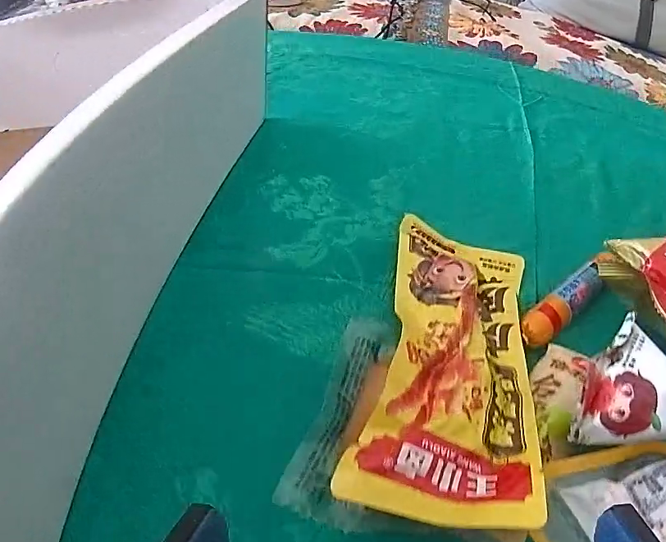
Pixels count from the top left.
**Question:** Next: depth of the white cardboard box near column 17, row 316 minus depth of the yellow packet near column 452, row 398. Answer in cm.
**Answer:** -3.6 cm.

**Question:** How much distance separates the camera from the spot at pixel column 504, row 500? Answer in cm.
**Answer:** 13.9 cm.

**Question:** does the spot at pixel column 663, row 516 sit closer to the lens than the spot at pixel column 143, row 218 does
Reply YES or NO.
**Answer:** YES.

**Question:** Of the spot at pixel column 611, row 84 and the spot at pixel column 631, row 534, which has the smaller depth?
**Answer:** The spot at pixel column 631, row 534.

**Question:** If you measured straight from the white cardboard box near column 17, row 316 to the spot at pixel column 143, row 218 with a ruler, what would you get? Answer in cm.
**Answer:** 8.5 cm.

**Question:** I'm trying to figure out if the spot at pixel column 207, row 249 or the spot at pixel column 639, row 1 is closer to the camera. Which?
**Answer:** The spot at pixel column 207, row 249.

